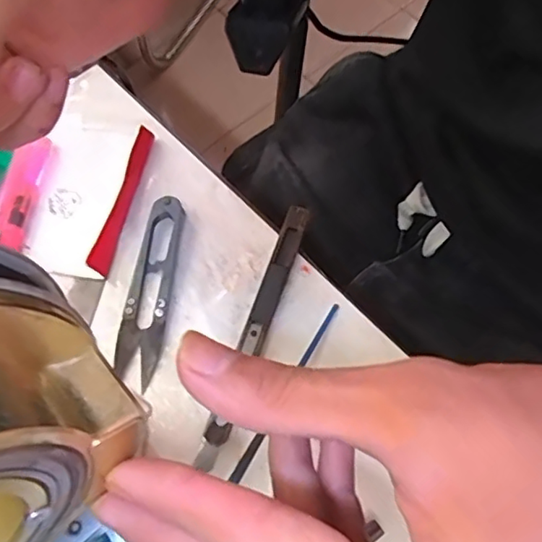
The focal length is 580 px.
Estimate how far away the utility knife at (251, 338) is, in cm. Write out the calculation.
Opposite edges: (301, 208), (202, 470)
Actual size parallel to the image plane ≈ 13.7 cm
Apparent size = √((301 − 202)² + (470 − 208)²) = 280 px
Depth = focal length × actual size / apparent size = 580 × 13.7 / 280 = 28.4 cm
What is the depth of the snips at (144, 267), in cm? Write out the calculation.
Opposite edges: (176, 198), (141, 393)
Actual size parallel to the image plane ≈ 10.2 cm
Apparent size = √((176 − 141)² + (393 − 198)²) = 198 px
Depth = focal length × actual size / apparent size = 580 × 10.2 / 198 = 29.9 cm
